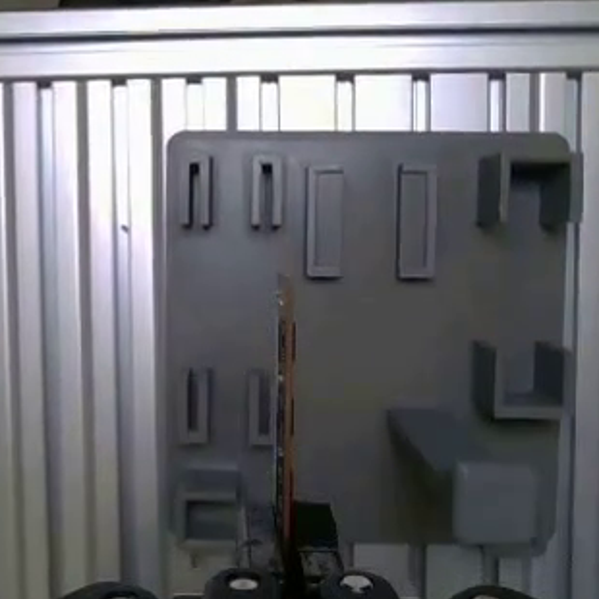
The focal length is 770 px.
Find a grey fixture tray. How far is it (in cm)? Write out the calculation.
Position in the image: (420, 246)
Endpoints: (373, 134), (373, 541)
Apparent size = 541 - 134 = 407 px
Physical size ≈ 21.5 cm
Depth = focal length · physical size / apparent size = 770 · 21.5 / 407 = 40.7 cm
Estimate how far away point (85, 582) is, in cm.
42.1
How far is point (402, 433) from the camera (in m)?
0.362
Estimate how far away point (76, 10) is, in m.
0.401
